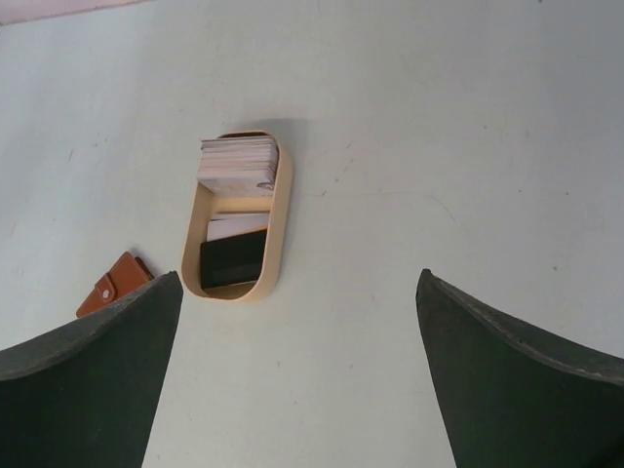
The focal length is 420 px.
Estimate, in the real 3D scene, the distance from the black card located at column 232, row 259 to pixel column 426, row 140. (Unit: m)
around 0.240 meters
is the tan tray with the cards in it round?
no, it's a rounded rectangle
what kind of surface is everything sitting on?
it's all on a plain, pale grey surface with a few small marks and specks.
Which is farther from the spot the photo was taken from, pixel column 83, row 153 or pixel column 426, row 140?
pixel column 83, row 153
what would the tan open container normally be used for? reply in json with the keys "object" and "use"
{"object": "tan open container", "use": "holding small items such as cards"}
Give me the depth of pixel column 20, row 445. (Unit: m)
around 0.063 meters
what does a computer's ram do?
temporarily holds data in use
